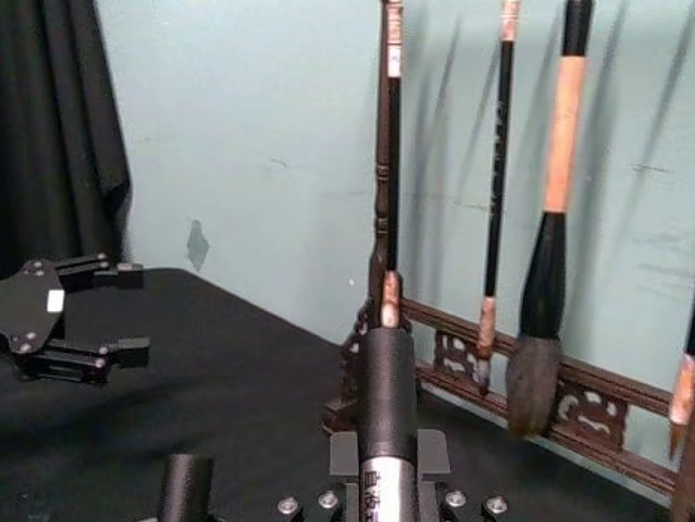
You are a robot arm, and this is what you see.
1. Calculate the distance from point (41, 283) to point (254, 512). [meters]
0.204
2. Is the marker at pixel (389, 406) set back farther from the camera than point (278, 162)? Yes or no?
no
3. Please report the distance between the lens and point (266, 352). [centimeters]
61.1
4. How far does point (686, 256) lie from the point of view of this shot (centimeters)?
34.3
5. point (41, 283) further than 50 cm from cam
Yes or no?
no
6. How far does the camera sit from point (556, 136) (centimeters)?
31.0
